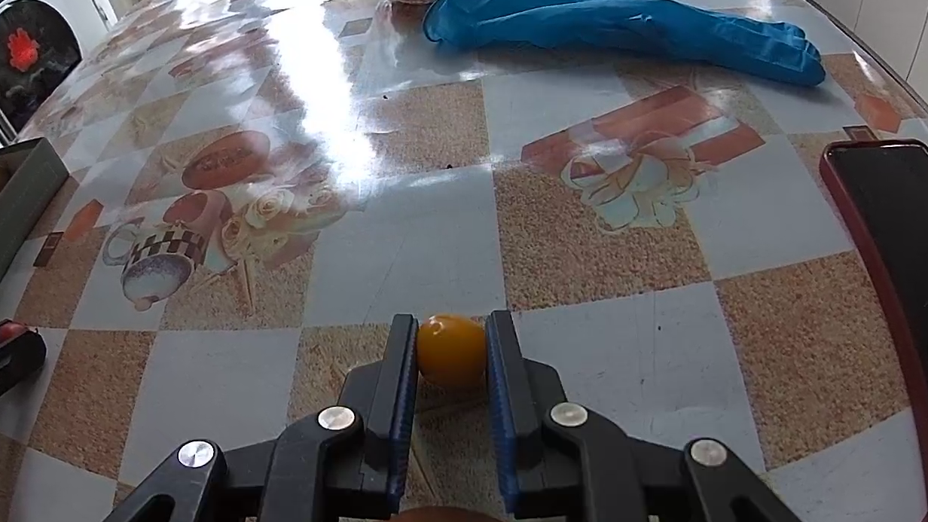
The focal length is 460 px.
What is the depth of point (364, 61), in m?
0.254
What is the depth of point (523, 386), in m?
0.088
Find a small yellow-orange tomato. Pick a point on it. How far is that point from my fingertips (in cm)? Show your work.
Where the fingertips would meet: pixel (451, 341), depth: about 12.9 cm
Small yellow-orange tomato: pixel (452, 350), depth: about 11.0 cm
Forward = object depth - fingertip depth = 11.0 - 12.9 = -1.9 cm
Right of the fingertips: about 0.0 cm
Down from the fingertips: about -0.3 cm
Distance = sqrt(forward^2 + right^2 + down^2) = sqrt((-1.9)^2 + 0.0^2 + (-0.3)^2) = 1.9 cm
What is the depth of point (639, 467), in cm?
6.6
